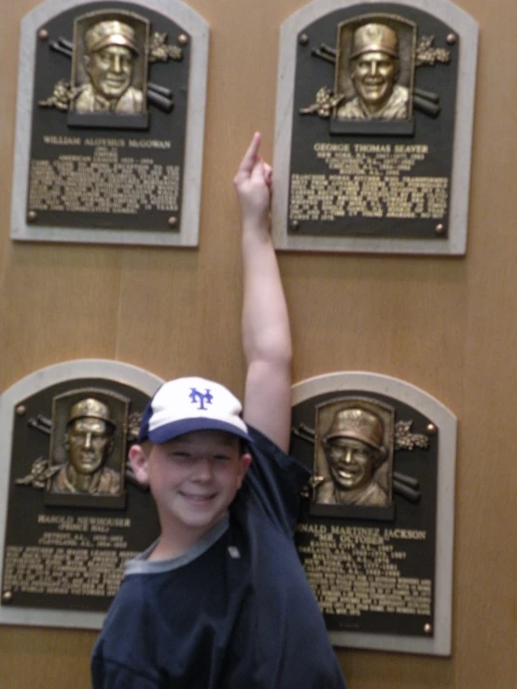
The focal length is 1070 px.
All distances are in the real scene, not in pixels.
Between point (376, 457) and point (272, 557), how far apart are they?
441 millimetres

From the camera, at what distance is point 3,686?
2.84 metres

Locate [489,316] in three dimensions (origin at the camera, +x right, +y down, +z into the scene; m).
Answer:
(0.60, -0.07, 2.79)

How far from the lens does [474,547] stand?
2.73 meters

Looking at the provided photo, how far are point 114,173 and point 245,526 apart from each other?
104 cm

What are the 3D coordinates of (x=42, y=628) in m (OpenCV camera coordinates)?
(-0.57, 0.76, 2.84)

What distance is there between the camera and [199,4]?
9.57ft

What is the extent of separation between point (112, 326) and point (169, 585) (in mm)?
823

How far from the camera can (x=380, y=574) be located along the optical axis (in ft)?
8.92

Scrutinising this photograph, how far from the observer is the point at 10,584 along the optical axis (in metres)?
2.84

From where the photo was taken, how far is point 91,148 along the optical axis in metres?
2.89

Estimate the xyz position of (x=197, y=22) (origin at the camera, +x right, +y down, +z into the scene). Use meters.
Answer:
(-0.16, -0.87, 2.88)

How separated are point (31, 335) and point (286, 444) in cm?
78

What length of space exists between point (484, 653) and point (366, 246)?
1083 mm

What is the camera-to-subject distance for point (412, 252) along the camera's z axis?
2787 millimetres

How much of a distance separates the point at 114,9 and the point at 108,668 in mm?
1714

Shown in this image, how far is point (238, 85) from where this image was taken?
2891 millimetres

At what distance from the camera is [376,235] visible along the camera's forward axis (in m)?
2.80
